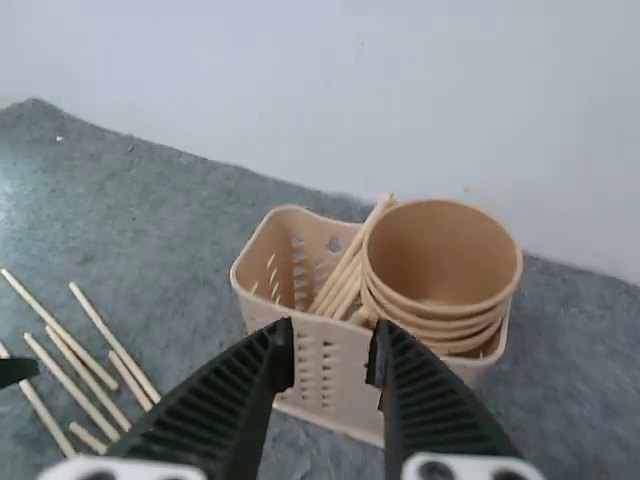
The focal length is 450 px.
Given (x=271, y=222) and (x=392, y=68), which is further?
(x=392, y=68)

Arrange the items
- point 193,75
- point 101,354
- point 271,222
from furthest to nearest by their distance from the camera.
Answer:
1. point 193,75
2. point 101,354
3. point 271,222

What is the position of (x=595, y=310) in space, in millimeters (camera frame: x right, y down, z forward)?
(245, 66, 401)

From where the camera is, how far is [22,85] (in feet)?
2.034

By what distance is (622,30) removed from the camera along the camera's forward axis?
32.3cm

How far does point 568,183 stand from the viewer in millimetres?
419

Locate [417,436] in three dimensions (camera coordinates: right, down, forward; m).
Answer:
(0.019, 0.037, 0.084)

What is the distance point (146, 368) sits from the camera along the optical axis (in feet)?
1.246

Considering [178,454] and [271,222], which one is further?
[271,222]

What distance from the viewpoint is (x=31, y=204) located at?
519 millimetres

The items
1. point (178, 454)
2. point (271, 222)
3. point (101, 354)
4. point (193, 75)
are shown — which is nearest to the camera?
point (178, 454)

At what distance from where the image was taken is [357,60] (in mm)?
410

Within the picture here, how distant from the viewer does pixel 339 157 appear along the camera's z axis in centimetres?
49.8

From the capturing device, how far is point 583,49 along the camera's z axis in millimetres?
340

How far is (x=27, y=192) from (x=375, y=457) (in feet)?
1.568

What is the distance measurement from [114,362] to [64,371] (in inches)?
1.60

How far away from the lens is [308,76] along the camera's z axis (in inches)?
17.33

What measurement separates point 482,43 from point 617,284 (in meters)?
0.250

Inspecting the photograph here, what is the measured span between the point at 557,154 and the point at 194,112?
383mm

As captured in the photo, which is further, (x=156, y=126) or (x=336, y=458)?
(x=156, y=126)

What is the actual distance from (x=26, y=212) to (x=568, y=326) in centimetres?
56.4

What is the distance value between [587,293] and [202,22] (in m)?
0.437

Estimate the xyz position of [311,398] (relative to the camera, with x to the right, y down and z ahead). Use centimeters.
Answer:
(-0.4, 11.6, 32.3)
